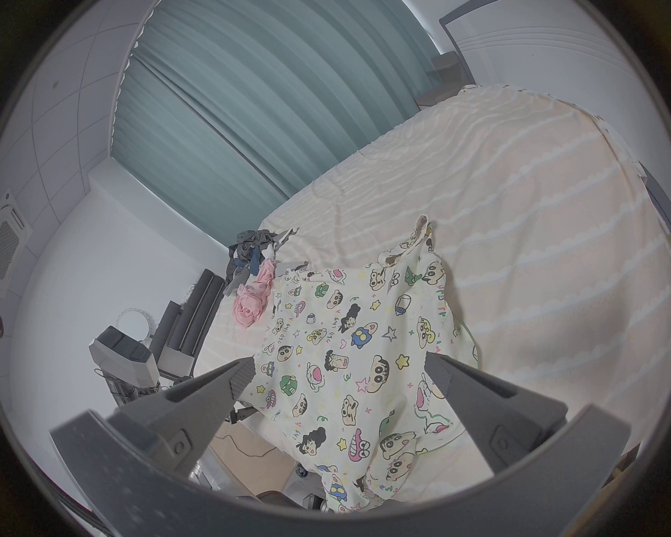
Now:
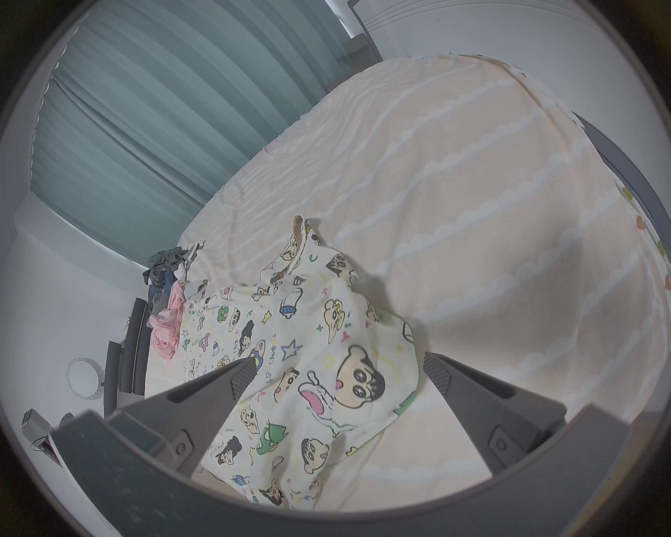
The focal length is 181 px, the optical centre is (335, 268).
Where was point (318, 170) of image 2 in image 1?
[434, 182]
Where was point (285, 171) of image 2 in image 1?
[394, 176]
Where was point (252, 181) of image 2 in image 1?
[353, 181]
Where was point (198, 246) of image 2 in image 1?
[291, 232]
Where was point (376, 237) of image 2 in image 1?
[500, 247]
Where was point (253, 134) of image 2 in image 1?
[344, 137]
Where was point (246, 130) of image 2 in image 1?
[339, 133]
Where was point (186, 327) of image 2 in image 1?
[279, 300]
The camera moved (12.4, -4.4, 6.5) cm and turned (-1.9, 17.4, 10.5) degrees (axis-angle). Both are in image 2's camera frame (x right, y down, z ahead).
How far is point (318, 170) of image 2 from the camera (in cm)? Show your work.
In image 1: (434, 182)
Lens distortion: too large to triangulate
Depth ≈ 40.2 cm
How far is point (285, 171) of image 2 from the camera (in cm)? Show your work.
In image 1: (394, 176)
Lens distortion: too large to triangulate
Depth ≈ 52.6 cm
